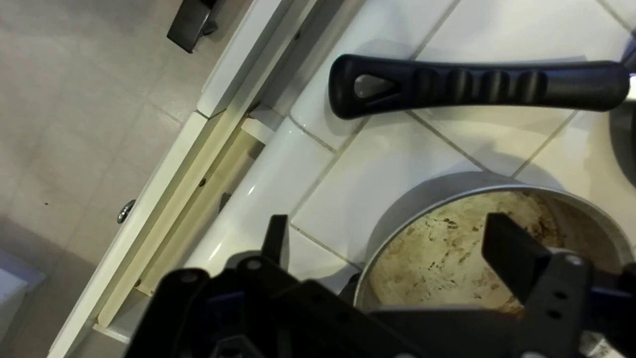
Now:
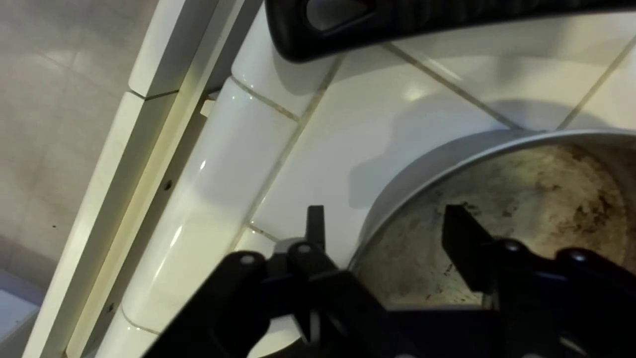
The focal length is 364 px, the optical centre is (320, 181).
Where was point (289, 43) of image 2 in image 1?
[341, 106]
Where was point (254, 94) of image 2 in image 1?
[305, 131]
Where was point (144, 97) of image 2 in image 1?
[207, 117]
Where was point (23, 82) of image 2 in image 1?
[28, 60]
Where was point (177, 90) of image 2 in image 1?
[225, 109]
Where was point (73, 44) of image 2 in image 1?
[82, 28]
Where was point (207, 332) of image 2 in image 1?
on the gripper
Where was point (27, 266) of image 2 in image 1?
[14, 241]
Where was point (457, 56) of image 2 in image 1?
[450, 120]
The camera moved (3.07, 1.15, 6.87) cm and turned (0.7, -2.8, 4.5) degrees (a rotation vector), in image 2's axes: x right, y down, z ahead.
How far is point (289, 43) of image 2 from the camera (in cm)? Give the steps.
Match in image 1: (341, 106)
Lens distortion: small
Without the rotation = (341, 106) rotated by (-0.7, 2.8, -4.5) degrees = (353, 108)
Shift in y = 108 - 43 = 65 px
Pixels from centre = 108 - 181 = -73 px
Depth = (focal length × move down - pixels from centre × move ahead) / shift = (364 × 1.15 - (-73) × 6.87) / 65 = (418.6 - (-501.51)) / 65 = 920.11 / 65 = 14.2 cm
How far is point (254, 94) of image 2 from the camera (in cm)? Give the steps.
Match in image 1: (305, 131)
Lens distortion: small
Without the rotation = (305, 131) rotated by (-0.7, 2.8, -4.5) degrees = (319, 136)
Shift in x = 319 - 254 = 65 px
Pixels from centre = 319 - 320 = -1 px
Depth = (focal length × move right - pixels from centre × move ahead) / shift = (364 × 3.07 - (-1) × 6.87) / 65 = (1117.48 - (-6.87)) / 65 = 1124.35 / 65 = 17.3 cm
